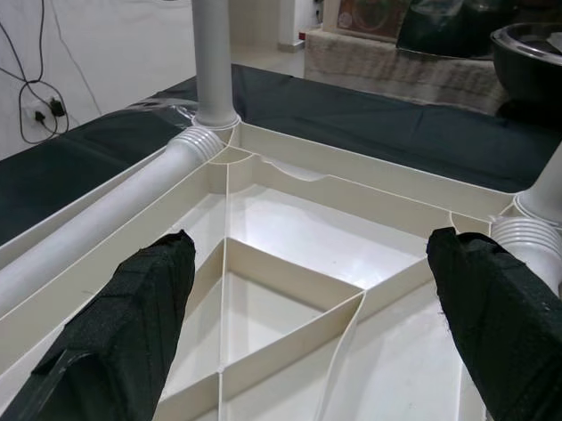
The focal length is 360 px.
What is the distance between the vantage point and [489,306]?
75 mm

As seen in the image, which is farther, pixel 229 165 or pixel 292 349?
pixel 229 165

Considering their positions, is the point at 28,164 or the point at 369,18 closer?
the point at 28,164

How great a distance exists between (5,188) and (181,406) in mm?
289

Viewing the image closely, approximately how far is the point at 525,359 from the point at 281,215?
252 mm

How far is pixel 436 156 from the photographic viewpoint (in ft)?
1.30

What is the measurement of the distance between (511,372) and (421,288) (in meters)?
0.19

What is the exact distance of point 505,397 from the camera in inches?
2.76

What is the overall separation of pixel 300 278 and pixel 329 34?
0.88m

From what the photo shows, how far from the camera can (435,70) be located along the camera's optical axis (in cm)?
85.3

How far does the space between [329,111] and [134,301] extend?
0.45 metres

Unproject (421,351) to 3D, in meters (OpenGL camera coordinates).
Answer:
(0.085, -0.085, -0.217)

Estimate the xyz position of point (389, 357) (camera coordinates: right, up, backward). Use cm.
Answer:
(6.3, -8.5, -21.0)

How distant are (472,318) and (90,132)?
0.46m

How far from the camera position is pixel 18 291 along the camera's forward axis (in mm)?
208

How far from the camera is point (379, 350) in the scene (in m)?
0.21

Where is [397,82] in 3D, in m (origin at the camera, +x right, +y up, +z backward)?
(0.295, 0.323, -0.901)

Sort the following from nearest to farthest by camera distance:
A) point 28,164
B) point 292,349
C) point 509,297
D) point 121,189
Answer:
point 509,297, point 292,349, point 121,189, point 28,164

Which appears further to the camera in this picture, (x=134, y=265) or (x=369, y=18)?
(x=369, y=18)

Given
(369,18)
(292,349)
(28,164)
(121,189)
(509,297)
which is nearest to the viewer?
(509,297)

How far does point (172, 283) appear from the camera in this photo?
0.09 metres

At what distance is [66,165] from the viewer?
37.3 cm

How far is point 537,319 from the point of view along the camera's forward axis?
6.3 cm
